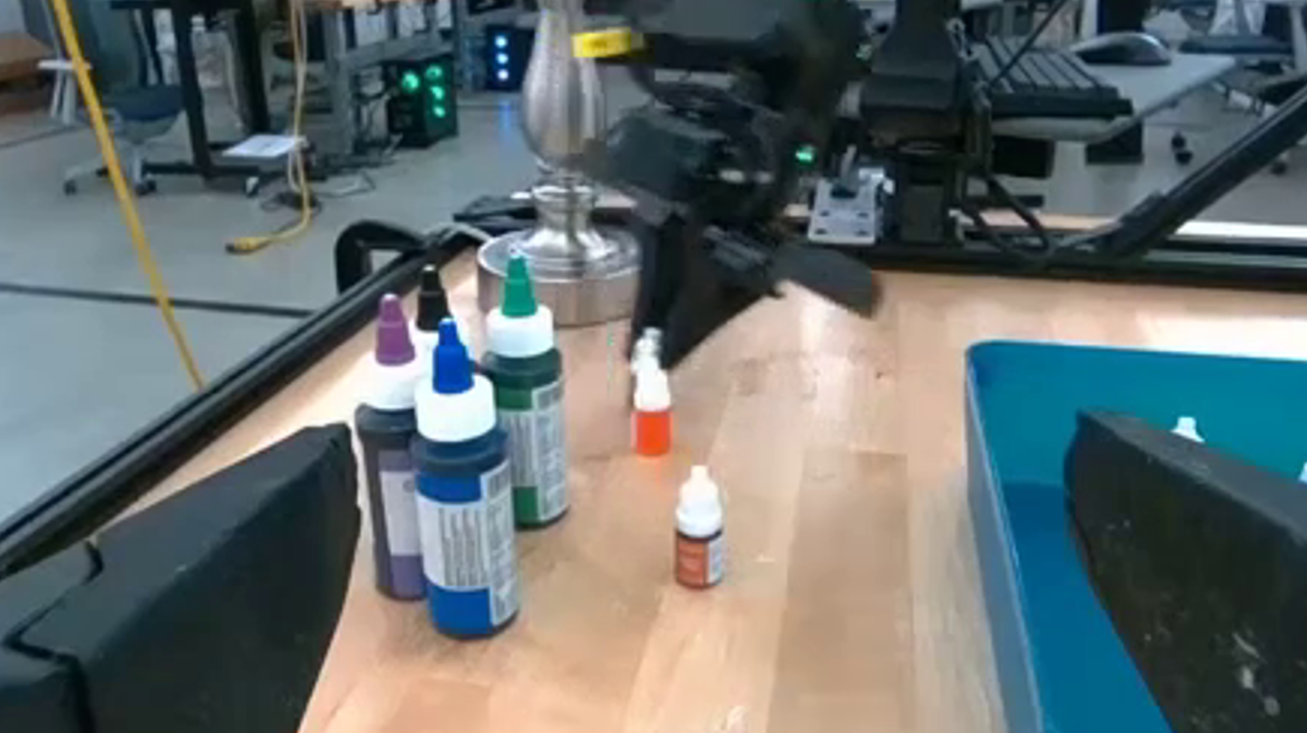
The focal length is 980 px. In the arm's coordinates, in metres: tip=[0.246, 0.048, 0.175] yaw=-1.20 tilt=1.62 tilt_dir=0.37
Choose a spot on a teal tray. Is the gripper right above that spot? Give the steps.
Teal tray: at (1278, 410)
Spot straight below the gripper: below the picture
Gap right in the picture ≈ 0.259 m
Gap up in the picture ≈ 0.266 m
Picture right, in the arm's axes = (cos(yaw), sin(yaw)) = (cos(-1.20), sin(-1.20)) = (0.362, -0.932)
Picture up, in the arm's axes = (-sin(yaw), cos(yaw)) = (0.932, 0.362)
Move = gap right · picture right + gap up · picture up = 0.259 · (0.362, -0.932) + 0.266 · (0.932, 0.362) = (0.342, -0.145) m
New position = tip + move = (0.246, 0.048) + (0.342, -0.145) = (0.588, -0.097) m
Length of the move = √(0.342² + (-0.145)²) = 0.371 m
Lined up (within 0.02 m)? 0.371 ≥ 0.02, so no
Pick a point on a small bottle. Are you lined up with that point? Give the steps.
Small bottle: at (698, 515)
Spot straight below the gripper: below the picture
Gap right in the picture ≈ 0.019 m
Gap up in the picture ≈ 0.238 m
Picture right, in the arm's axes = (cos(yaw), sin(yaw)) = (cos(-1.20), sin(-1.20)) = (0.362, -0.932)
Picture up, in the arm's axes = (-sin(yaw), cos(yaw)) = (0.932, 0.362)
Move = gap right · picture right + gap up · picture up = 0.019 · (0.362, -0.932) + 0.238 · (0.932, 0.362) = (0.229, 0.068) m
New position = tip + move = (0.246, 0.048) + (0.229, 0.068) = (0.475, 0.116) m
Length of the move = √(0.229² + 0.068²) = 0.239 m
Lined up (within 0.02 m)? 0.239 ≥ 0.02, so no
